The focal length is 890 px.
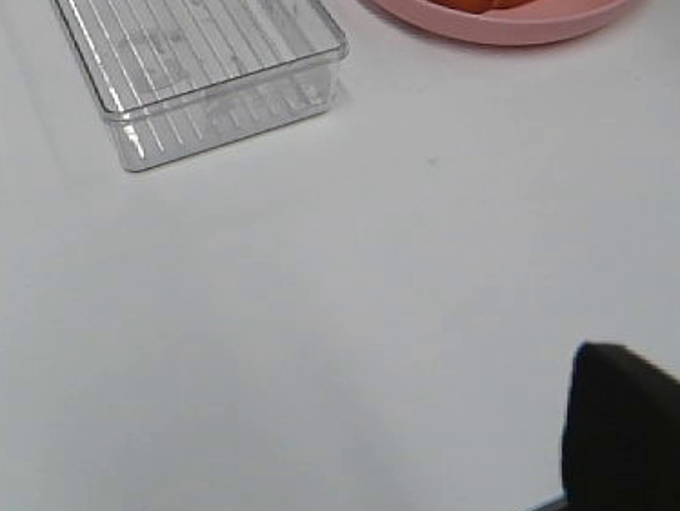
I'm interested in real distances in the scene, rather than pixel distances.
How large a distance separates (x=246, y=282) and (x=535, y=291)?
0.448ft

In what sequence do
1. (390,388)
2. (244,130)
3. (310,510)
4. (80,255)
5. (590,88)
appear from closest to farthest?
(310,510), (390,388), (80,255), (244,130), (590,88)

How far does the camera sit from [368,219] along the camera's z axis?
456 mm

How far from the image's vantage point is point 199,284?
1.399ft

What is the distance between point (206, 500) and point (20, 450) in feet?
0.265

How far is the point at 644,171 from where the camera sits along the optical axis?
0.485 m

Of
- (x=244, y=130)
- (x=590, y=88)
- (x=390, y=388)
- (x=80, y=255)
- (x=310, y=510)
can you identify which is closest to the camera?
(x=310, y=510)

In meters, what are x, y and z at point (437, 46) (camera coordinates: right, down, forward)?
(0.058, -0.125, 0.536)

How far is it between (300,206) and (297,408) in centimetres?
11.1

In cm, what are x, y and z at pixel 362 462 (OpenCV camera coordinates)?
(0.9, 8.5, 38.1)

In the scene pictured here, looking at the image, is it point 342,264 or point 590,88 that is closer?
point 342,264

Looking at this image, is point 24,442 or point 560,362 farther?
point 560,362

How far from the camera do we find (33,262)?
0.427 m

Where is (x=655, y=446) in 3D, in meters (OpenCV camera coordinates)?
(0.034, 0.020, 0.103)

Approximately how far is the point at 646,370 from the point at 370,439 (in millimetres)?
282

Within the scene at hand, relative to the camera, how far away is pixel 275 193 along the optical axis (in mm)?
462

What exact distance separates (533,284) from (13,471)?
9.72 inches

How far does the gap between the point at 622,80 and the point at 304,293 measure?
236mm

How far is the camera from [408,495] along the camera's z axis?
1.230 feet

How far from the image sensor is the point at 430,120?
1.638 feet

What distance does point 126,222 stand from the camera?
44.5cm

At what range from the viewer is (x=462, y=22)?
1.702ft

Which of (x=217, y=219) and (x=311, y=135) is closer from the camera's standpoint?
(x=217, y=219)
